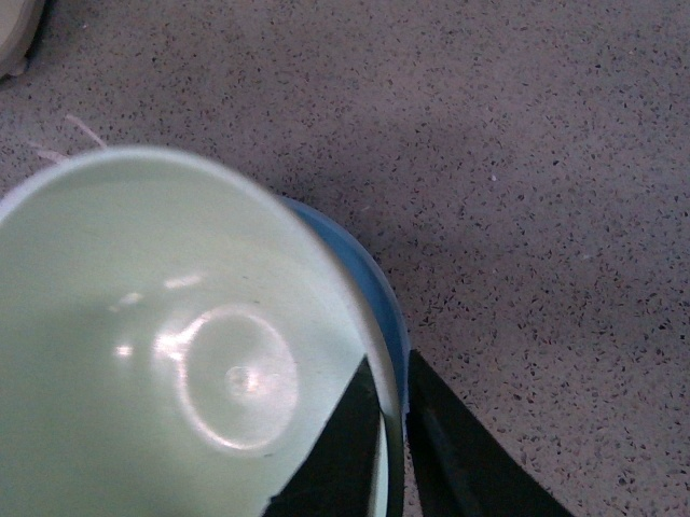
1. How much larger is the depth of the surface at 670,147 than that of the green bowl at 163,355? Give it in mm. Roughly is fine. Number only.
47
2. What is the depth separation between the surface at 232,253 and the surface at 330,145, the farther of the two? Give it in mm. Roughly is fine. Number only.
76
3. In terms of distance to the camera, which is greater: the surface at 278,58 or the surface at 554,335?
surface at 278,58
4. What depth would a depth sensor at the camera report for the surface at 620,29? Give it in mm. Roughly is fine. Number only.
213
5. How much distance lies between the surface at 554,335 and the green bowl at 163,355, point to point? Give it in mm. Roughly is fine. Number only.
162
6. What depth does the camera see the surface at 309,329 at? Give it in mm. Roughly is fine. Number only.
140
